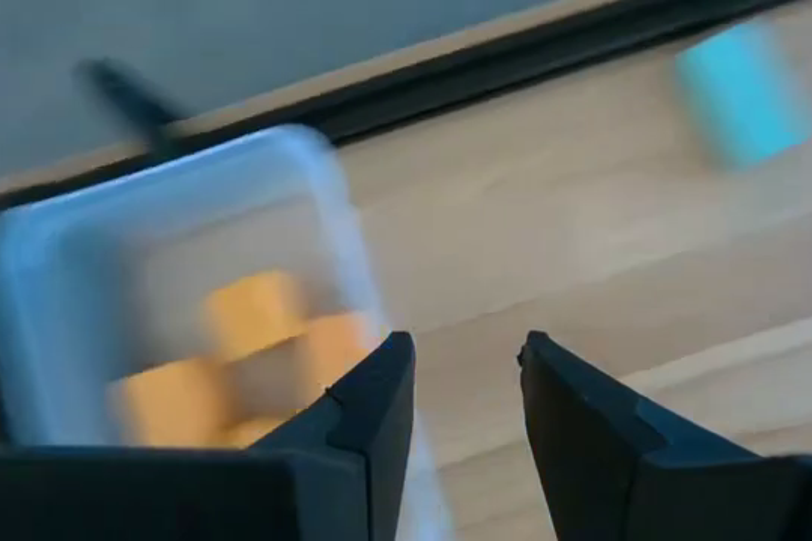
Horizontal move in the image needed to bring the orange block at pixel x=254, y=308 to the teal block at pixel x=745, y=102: right.
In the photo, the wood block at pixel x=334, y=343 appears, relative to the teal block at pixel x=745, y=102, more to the left.
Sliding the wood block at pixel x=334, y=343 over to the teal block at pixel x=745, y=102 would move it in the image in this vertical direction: up.
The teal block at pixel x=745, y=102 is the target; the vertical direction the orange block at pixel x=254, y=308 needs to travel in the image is up.
